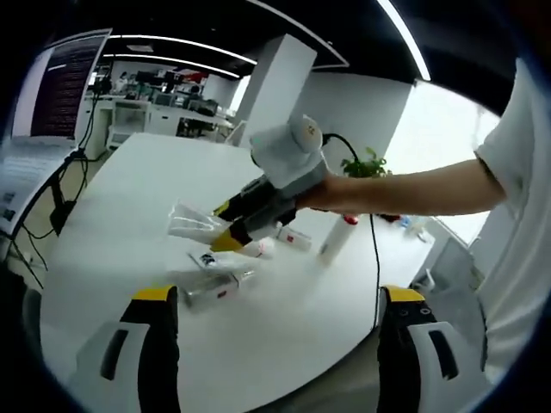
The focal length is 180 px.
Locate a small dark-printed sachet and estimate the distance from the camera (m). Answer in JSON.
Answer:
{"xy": [207, 259], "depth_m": 0.303}

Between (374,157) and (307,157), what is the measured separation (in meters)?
1.137

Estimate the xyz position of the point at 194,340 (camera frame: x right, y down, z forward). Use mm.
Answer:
(-109, 172, 168)

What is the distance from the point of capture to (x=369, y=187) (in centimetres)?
19.5

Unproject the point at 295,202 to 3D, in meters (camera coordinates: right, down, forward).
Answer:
(0.019, -0.004, 0.208)

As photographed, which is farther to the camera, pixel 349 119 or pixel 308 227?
pixel 349 119

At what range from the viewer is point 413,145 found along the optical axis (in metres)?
1.923

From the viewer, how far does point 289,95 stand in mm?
2697

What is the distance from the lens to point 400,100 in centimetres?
196.7

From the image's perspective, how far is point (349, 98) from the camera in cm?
264.4

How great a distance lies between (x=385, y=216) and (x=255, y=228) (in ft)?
3.677

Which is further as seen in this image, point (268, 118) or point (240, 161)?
point (268, 118)

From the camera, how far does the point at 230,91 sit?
5476 millimetres

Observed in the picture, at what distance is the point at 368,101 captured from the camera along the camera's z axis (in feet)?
7.858

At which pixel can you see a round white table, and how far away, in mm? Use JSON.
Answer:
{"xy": [128, 198], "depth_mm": 332}

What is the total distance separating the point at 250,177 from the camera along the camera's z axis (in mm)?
749

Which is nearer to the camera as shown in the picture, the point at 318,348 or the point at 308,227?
the point at 318,348

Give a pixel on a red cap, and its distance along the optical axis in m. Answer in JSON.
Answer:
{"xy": [351, 220], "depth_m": 0.377}

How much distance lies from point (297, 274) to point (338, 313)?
12.0 cm

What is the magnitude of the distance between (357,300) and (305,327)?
0.162 meters
